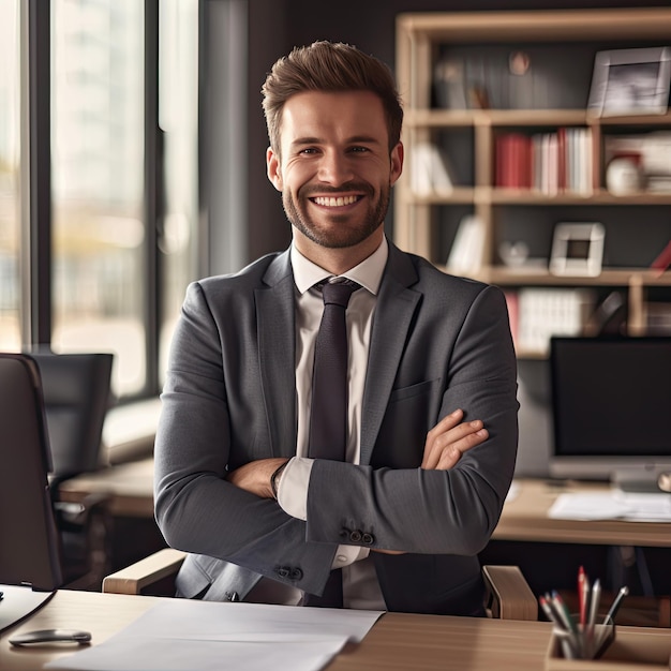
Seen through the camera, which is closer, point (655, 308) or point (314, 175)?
point (314, 175)

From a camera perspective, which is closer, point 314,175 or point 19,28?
point 314,175

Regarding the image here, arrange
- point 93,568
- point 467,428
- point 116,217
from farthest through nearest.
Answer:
point 116,217 > point 93,568 > point 467,428

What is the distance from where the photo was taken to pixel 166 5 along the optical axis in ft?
14.6

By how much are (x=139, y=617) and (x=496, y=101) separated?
3968mm

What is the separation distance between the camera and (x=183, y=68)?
4.61 metres

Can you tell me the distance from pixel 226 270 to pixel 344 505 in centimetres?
313

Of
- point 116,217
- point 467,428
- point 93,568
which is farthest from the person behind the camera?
point 116,217

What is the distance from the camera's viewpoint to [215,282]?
79.4 inches

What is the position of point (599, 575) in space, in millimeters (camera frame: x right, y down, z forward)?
(1020, 925, 4008)

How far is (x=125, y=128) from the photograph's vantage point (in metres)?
4.16

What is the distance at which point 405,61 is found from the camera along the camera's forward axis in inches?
189

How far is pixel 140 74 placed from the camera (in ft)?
13.9

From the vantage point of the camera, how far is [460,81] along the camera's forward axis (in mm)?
4840

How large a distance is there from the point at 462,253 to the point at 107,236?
170 cm

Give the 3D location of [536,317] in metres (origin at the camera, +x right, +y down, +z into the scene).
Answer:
(0.93, -0.08, 4.79)

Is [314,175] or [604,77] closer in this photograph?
[314,175]

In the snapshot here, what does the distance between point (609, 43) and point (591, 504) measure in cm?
273

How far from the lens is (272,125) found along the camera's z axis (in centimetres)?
198

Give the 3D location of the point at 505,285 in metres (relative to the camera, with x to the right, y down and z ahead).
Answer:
(0.81, -0.24, 4.96)

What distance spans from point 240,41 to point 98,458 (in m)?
2.31

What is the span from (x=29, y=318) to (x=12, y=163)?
1.59 feet

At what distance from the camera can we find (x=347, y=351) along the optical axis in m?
1.91
